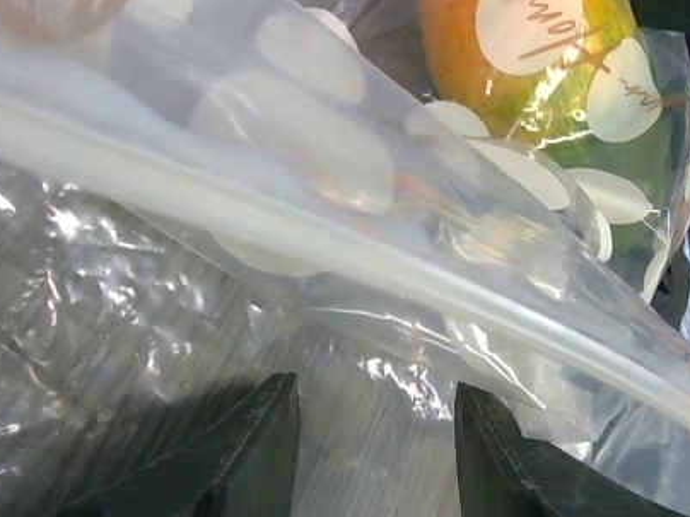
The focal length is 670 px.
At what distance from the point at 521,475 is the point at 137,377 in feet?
0.251

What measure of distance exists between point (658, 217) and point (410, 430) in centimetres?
9.3

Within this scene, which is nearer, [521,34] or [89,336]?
[89,336]

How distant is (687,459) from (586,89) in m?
0.234

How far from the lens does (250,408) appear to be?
119mm

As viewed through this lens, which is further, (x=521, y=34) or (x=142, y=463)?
(x=521, y=34)

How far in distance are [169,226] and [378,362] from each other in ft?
0.227

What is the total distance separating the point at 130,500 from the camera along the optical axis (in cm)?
7.8

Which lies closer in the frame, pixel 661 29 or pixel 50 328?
pixel 50 328

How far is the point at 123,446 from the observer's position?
125 mm

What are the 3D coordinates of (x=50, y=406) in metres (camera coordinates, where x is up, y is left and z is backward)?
(-0.026, 0.051, -0.117)

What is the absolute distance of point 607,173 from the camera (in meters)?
0.184

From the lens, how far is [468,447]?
11.8cm

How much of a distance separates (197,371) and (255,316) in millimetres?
19

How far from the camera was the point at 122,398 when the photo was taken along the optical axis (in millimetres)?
126

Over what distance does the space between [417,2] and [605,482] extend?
0.456ft

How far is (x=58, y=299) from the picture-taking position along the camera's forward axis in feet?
0.399

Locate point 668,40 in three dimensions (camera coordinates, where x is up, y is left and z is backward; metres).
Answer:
(0.065, -0.096, -0.198)

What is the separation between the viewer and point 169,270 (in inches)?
5.45

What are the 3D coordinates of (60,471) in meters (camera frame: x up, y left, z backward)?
(-0.037, 0.049, -0.116)

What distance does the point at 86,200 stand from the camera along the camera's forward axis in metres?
0.129
